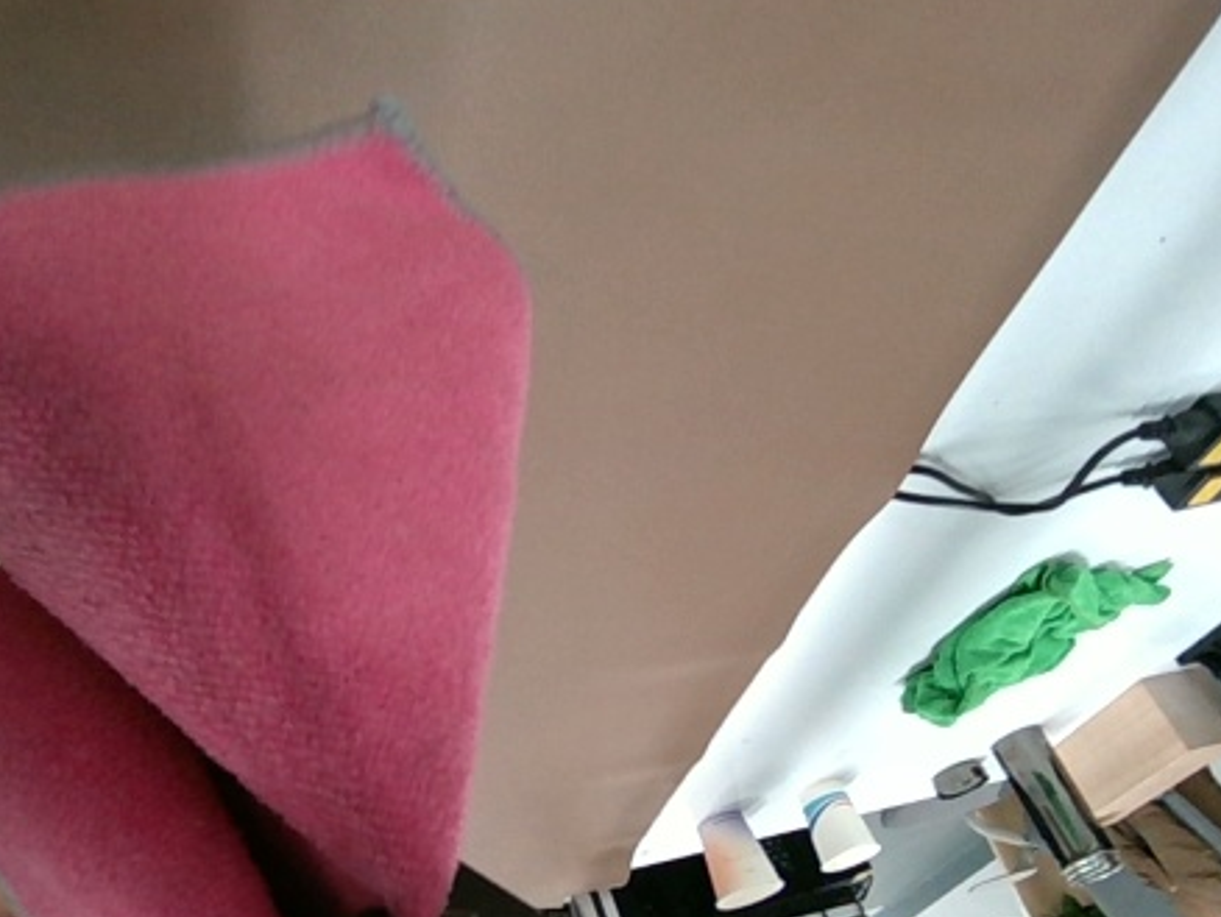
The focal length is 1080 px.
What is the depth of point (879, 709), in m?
1.051
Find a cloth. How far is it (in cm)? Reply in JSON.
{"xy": [1066, 595], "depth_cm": 88.2}
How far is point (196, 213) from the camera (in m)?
0.182
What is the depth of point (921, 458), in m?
0.671
